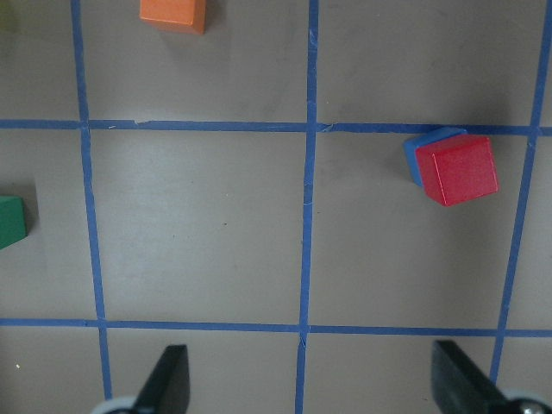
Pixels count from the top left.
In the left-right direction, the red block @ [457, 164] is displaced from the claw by 14.1 centimeters right.
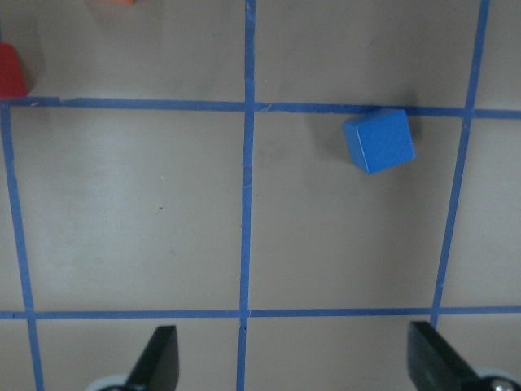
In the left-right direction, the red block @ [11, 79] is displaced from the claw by 24.6 centimeters left.
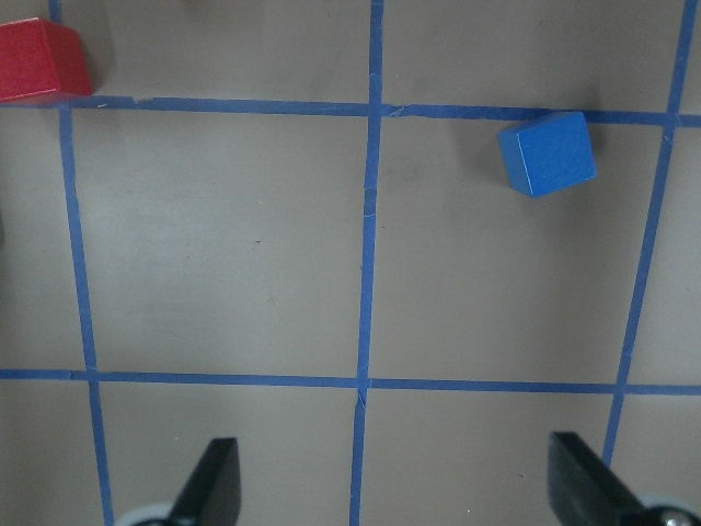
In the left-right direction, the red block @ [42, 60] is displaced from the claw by 22.5 centimeters left.
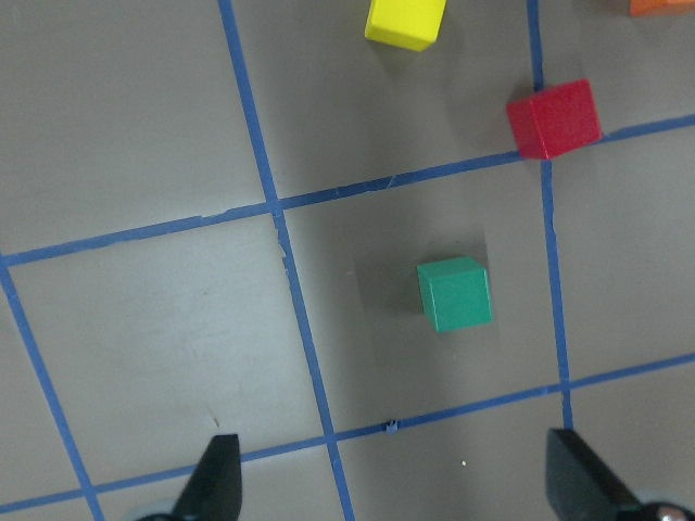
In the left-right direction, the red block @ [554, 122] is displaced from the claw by 15.8 centimeters right.
